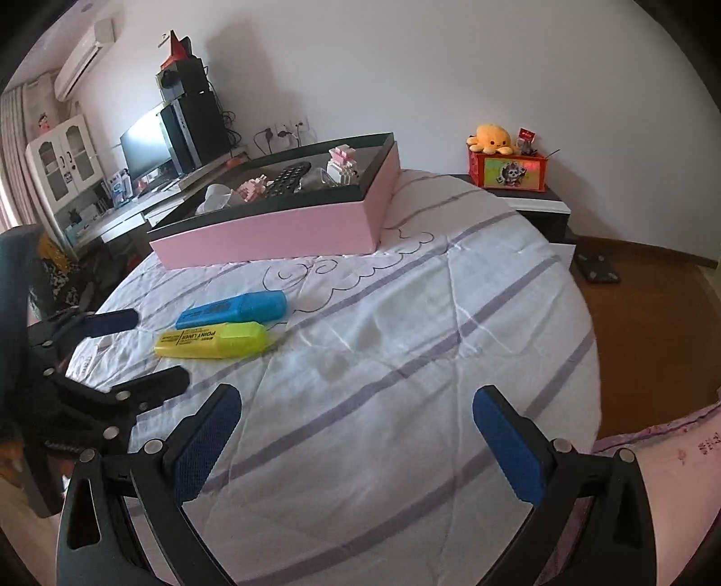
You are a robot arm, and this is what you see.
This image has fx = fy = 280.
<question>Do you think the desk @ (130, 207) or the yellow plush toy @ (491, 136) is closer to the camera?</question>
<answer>The yellow plush toy</answer>
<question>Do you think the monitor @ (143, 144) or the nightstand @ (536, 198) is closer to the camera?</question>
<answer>The nightstand</answer>
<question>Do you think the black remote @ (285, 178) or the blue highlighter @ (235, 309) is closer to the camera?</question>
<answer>The blue highlighter</answer>
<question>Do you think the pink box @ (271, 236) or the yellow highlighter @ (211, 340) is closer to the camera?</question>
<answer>The yellow highlighter</answer>
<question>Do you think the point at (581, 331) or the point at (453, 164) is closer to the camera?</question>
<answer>The point at (581, 331)</answer>
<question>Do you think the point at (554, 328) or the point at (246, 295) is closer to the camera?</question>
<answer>The point at (554, 328)</answer>
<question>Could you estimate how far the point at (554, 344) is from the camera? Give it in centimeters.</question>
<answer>~12 cm</answer>
